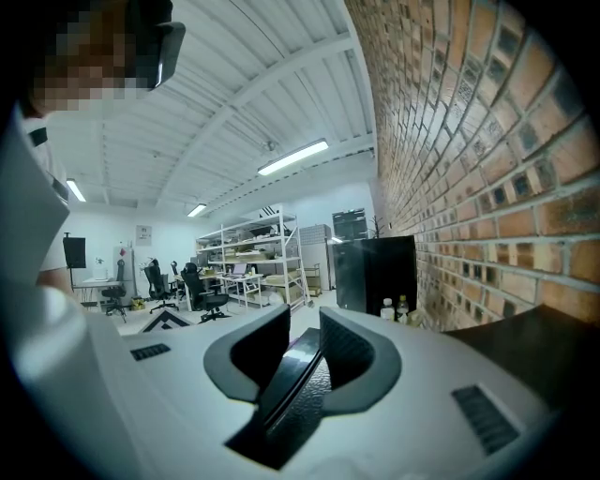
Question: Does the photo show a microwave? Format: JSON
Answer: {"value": false}

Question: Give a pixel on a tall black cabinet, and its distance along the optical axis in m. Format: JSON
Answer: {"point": [375, 271], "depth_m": 0.6}

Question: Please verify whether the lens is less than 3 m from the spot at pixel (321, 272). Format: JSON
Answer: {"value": false}

